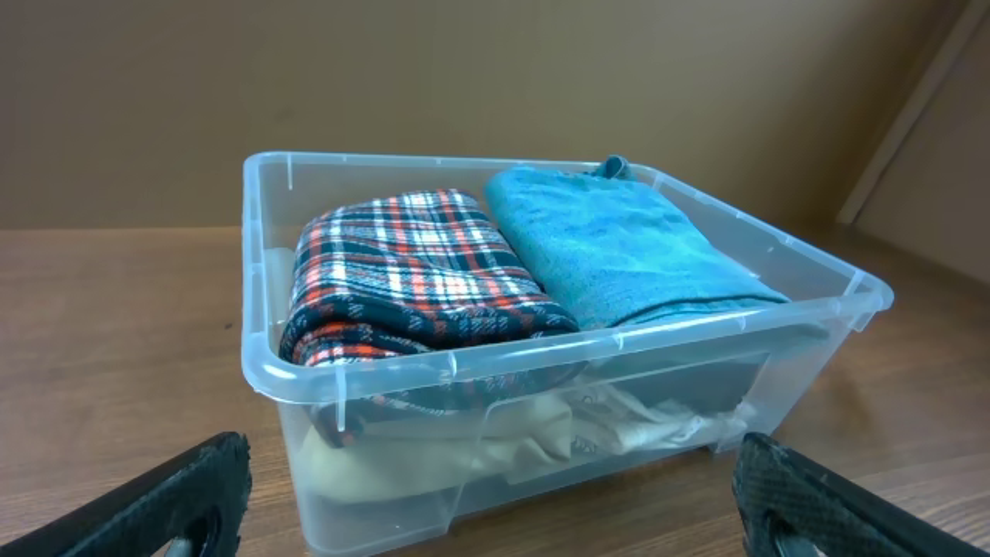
how much do we shift the wrist sideways to center the fingers on the denim garment at (634, 254)
[inches] Don't use digits.

four inches right

Check the distance from my fingertips to the container at (540, 348). [inches] Don't use digits.

five inches

What lateral offset do the fingertips have to make up to be aligned with the whitish cloth at (540, 441) in inches? Don't use digits.

one inch right

Do I correct left or right to get aligned with the plaid garment at (412, 279)?

left

how much further does the gripper need to advance to be level with the plaid garment at (412, 279)
[inches] Don't use digits.

six inches

